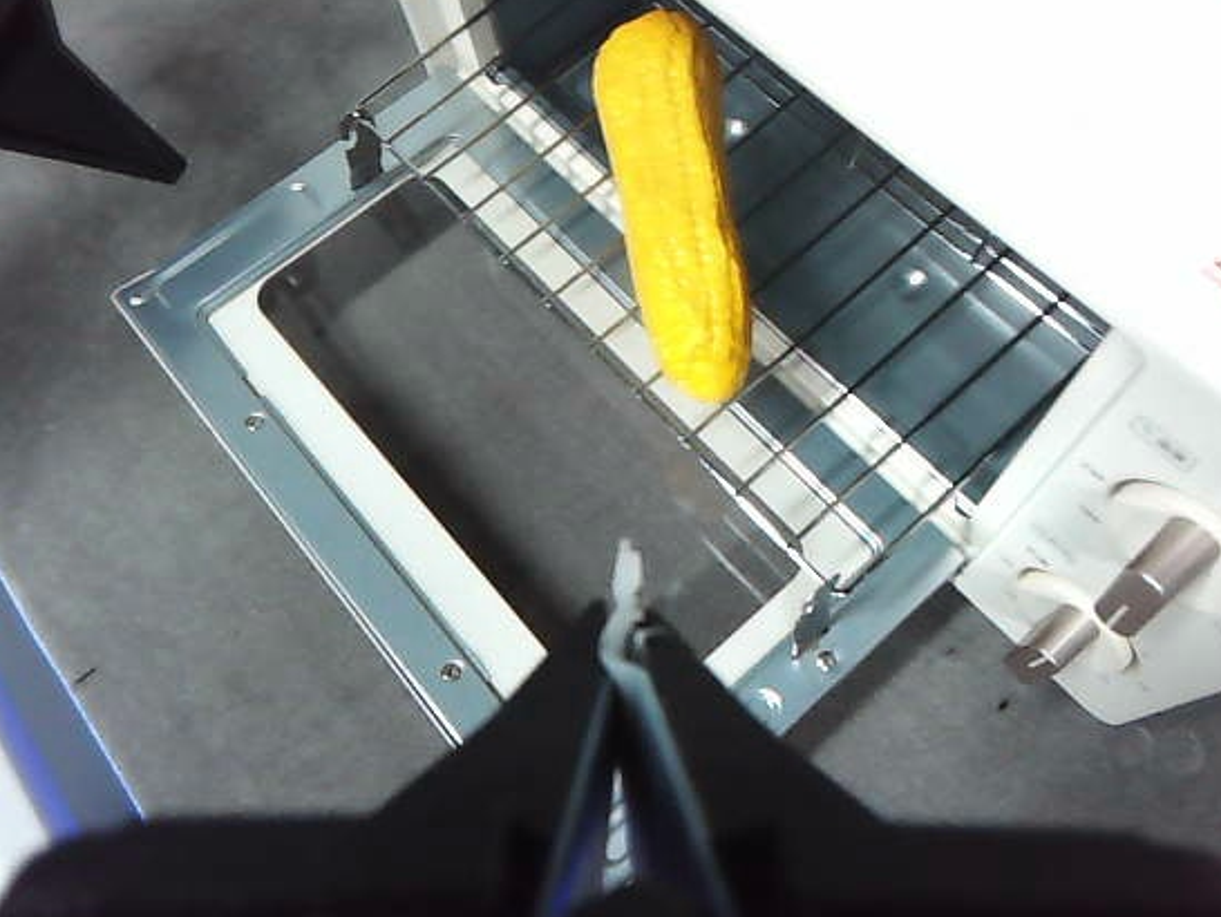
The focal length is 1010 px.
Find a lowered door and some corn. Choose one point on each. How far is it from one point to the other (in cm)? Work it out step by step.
Lowered door: pixel (296, 459), depth ≈ 35.6 cm
Corn: pixel (678, 200), depth ≈ 30.0 cm
Gap in the image plane ≈ 15.4 cm
Depth gap = 35.6 - 30.0 = 5.6 cm
Distance = sqrt(gap in the image plane^2 + depth gap^2) = sqrt(15.4^2 + 5.6^2) = 16.4 cm
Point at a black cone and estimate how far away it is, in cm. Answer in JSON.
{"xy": [36, 86], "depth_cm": 33.2}
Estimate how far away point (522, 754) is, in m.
0.088
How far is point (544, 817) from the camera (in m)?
0.078
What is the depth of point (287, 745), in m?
0.360
